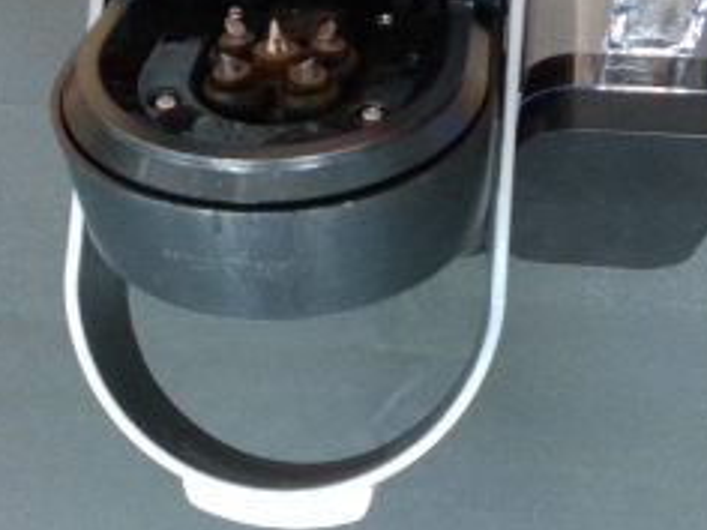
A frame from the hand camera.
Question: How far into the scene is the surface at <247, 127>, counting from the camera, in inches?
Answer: 8.3 inches.

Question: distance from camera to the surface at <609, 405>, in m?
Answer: 0.464 meters.

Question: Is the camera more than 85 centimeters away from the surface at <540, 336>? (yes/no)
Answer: No.

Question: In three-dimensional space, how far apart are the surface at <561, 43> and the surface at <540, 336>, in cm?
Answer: 21.8 centimeters.

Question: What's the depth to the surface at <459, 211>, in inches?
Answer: 8.3 inches.

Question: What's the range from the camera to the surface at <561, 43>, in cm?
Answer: 29.7 centimeters.

